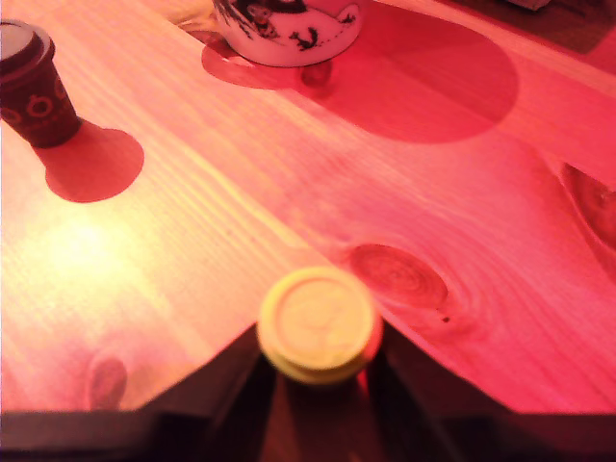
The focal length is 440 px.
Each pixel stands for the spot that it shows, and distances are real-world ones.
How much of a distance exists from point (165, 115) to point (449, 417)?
6.83 inches

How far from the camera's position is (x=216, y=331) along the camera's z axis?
143 mm

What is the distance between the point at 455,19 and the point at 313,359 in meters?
0.204

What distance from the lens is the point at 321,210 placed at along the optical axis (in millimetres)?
167

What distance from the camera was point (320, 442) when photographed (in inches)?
4.91

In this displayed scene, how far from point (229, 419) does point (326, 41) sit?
17.4 centimetres

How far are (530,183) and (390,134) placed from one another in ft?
0.192

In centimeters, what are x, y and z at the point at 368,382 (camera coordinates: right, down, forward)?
(1.6, 4.4, 12.7)

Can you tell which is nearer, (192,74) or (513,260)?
(513,260)

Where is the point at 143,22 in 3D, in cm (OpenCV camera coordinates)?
(-9.1, -11.2, 23.6)

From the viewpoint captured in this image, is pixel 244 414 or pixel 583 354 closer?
pixel 244 414

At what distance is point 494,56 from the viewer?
0.694ft

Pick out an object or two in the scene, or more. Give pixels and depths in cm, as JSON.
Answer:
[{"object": "green coffee capsule", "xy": [318, 322], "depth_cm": 10.3}]

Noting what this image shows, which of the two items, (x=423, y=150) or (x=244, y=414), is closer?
(x=244, y=414)

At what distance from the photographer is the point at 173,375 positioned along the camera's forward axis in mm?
136

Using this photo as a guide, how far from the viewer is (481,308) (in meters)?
0.144

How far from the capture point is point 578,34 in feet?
0.716

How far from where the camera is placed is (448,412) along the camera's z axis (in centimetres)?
7.8
